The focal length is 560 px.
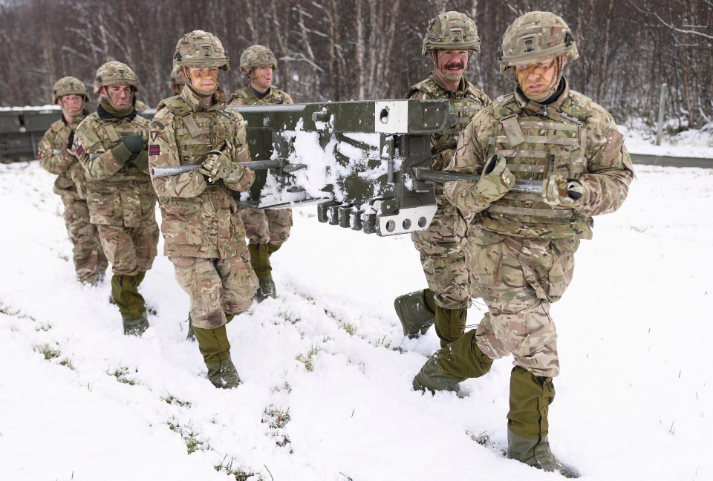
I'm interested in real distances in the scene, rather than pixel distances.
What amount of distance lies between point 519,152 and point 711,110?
20144 millimetres

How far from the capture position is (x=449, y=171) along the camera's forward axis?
305 centimetres

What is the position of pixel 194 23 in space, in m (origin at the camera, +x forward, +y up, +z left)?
(21.91, 8.56, 6.40)

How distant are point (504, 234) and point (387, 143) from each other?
2.67 feet

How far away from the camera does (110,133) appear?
4867mm

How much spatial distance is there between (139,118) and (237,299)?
225cm

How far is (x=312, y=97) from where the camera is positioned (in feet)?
64.4

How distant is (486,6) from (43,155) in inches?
606

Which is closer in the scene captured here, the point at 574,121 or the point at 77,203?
the point at 574,121

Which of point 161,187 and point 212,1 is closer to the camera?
point 161,187

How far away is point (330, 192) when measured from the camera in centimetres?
365

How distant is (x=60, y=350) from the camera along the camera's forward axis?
13.9 feet

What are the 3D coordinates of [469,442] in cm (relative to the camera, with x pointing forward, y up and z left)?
(312, -113, -64)

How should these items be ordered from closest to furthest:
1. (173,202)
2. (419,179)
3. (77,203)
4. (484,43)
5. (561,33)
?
1. (561,33)
2. (419,179)
3. (173,202)
4. (77,203)
5. (484,43)

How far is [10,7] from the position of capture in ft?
129

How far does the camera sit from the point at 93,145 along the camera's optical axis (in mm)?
4812

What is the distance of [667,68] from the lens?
2358 centimetres

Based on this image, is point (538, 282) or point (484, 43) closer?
point (538, 282)

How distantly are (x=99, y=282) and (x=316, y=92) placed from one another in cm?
1405

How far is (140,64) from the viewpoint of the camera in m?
22.4

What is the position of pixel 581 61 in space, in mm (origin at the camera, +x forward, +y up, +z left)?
(20875, 6709, -8466)

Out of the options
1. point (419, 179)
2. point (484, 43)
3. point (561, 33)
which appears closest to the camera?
point (561, 33)

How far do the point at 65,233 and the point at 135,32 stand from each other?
665 inches
